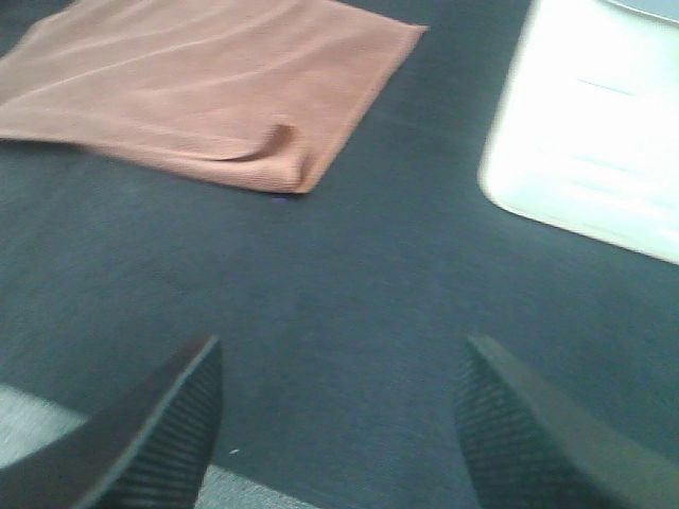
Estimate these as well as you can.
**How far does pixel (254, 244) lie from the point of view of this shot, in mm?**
400 mm

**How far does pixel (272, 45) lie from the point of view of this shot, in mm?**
516 mm

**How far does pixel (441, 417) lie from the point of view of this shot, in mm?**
338 mm

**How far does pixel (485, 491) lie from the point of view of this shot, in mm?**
105 mm

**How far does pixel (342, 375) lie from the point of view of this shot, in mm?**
350 mm

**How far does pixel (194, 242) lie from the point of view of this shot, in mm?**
399 mm

